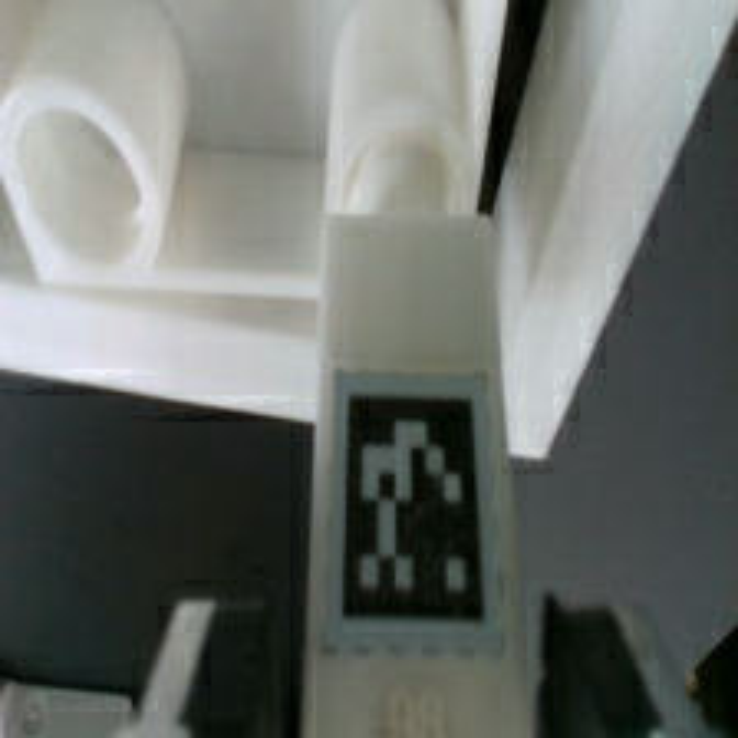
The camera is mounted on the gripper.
What is the depth value of the surface at (716, 420)?
0.198m

For my depth test, please say which of the surface at (116, 439) and the surface at (561, 354) is the farther object.
the surface at (116, 439)

When you look at this picture and think about how far things are from the camera, which would you say is nearer, the surface at (555, 275) or the surface at (275, 492)?
the surface at (555, 275)

At what distance from the camera does the surface at (696, 607) appear?
0.273m

What distance is the surface at (541, 215) from the camera at?
0.124m

